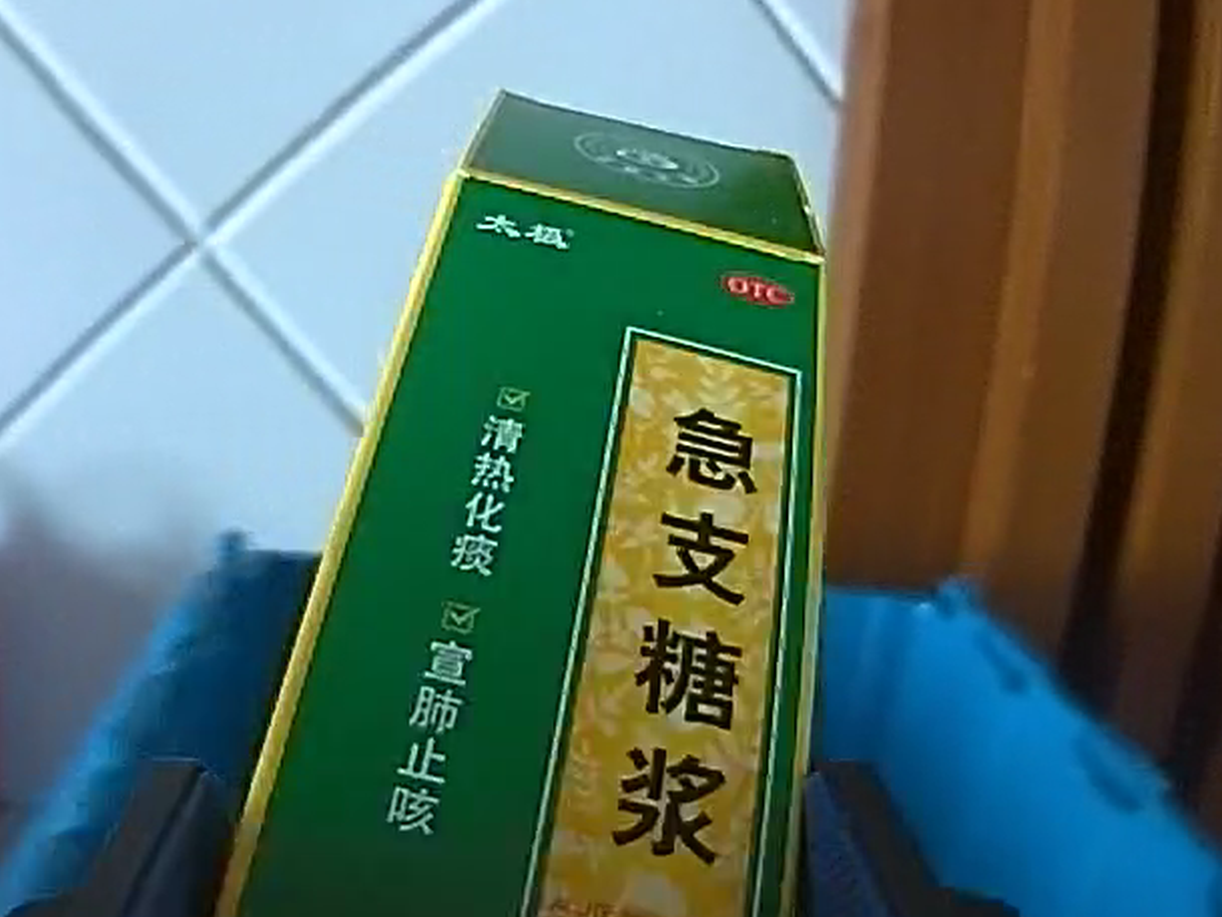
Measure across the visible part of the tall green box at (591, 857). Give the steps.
Actual size ≈ 5.2 cm
Opposite edges: (256, 771), (794, 910)
Size in pixels = √((794 − 256)² + (910 − 771)²) = 556 px
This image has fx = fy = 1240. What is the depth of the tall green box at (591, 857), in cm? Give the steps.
Distance = focal length × actual size ÷ size in pixels = 1240 × 5.2 ÷ 556 = 11.6 cm
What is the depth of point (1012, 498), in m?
0.81
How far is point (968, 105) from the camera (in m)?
0.77
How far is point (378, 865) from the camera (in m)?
0.11
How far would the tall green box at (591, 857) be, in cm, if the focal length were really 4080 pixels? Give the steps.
Distance = focal length × actual size ÷ size in pixels = 4080 × 5.2 ÷ 556 = 38.2 cm
